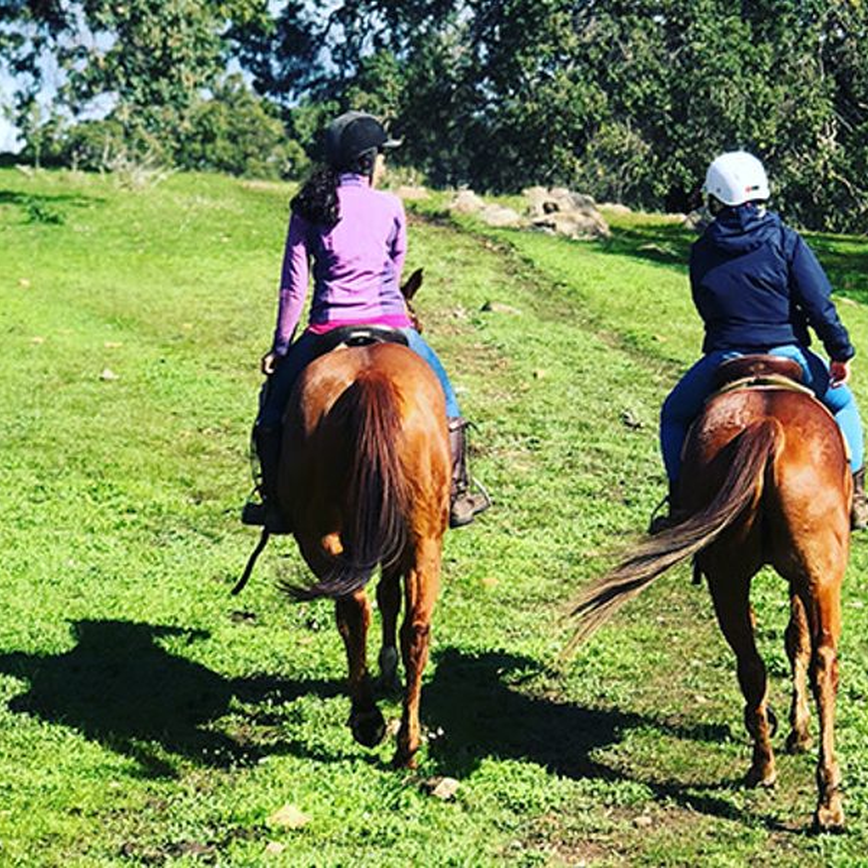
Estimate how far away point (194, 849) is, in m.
7.035
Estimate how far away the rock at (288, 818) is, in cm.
739.1
